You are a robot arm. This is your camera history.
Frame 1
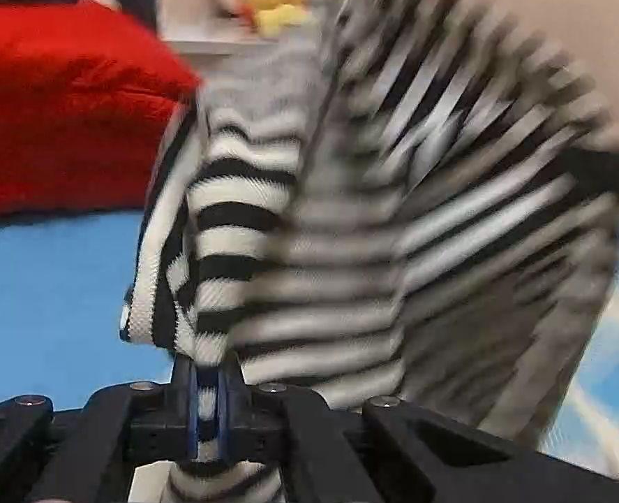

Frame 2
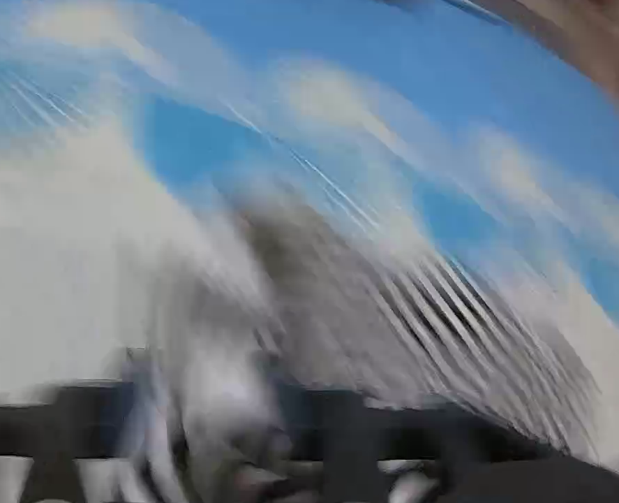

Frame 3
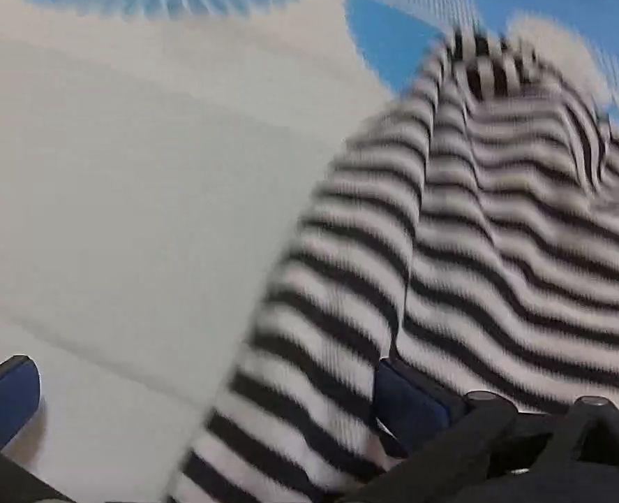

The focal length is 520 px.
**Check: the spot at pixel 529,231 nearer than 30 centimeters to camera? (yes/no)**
yes

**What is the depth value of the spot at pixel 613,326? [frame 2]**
Around 59.2 centimeters.

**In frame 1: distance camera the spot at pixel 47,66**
Roughly 48.9 centimeters.

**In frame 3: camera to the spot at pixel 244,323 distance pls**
Estimated at 21.0 centimeters.

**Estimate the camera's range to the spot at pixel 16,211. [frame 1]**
About 58.8 centimeters from the camera.

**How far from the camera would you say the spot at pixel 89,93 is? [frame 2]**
About 43.6 centimeters.

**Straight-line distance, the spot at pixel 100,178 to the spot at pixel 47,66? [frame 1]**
Roughly 15.7 centimeters.

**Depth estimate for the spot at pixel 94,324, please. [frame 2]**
32.5 centimeters.

